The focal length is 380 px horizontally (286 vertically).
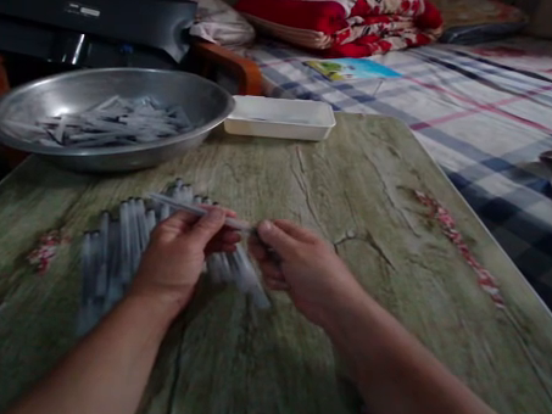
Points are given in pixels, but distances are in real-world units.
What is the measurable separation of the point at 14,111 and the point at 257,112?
0.436 metres

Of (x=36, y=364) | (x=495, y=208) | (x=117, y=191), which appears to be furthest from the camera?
(x=495, y=208)

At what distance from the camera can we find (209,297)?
1.440ft

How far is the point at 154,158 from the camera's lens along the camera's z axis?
57.7cm

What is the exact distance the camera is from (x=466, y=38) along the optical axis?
151.7cm

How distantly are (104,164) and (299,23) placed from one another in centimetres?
92.5

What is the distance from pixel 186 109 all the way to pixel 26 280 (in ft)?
1.437

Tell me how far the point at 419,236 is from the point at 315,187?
0.524 feet

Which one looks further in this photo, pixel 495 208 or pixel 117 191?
pixel 495 208

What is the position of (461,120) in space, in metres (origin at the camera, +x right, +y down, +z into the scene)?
(0.435, -0.268, 0.882)

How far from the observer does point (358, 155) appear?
0.676 metres

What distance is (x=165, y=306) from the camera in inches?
14.16

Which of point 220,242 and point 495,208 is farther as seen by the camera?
point 495,208

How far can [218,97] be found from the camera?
658 mm

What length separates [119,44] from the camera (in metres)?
0.921

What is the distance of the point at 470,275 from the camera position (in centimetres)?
50.4

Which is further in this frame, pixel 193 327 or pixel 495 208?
pixel 495 208

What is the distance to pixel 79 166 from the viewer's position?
0.562 meters

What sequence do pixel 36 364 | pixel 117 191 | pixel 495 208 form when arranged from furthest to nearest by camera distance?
pixel 495 208 → pixel 117 191 → pixel 36 364

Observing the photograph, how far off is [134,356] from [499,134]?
85.9 centimetres

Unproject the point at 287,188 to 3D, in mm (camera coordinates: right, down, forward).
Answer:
(16, -40, 584)

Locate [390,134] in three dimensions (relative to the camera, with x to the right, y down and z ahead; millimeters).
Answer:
(229, -191, 755)

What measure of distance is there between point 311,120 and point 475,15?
144.1cm
